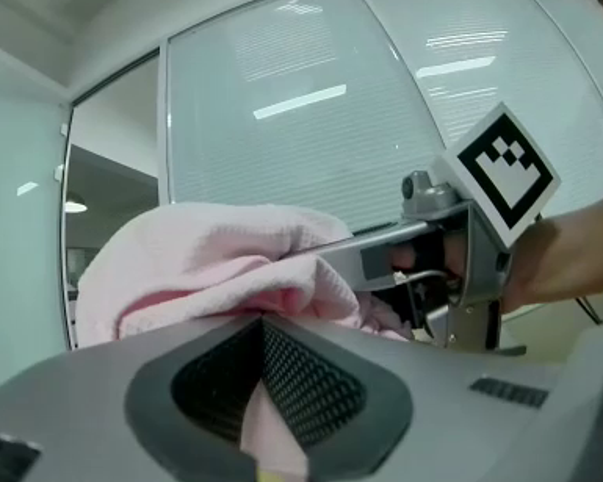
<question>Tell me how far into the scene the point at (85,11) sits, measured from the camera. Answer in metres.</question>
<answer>about 0.909 metres</answer>
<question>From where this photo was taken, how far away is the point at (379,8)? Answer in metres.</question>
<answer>about 0.760 metres</answer>
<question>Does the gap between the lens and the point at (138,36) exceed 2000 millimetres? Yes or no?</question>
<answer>no</answer>
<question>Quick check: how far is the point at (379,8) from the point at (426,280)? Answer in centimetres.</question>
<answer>about 125.2 centimetres</answer>
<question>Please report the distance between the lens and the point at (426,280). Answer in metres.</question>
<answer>about 0.164 metres</answer>
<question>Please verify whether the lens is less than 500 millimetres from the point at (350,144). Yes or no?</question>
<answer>no</answer>
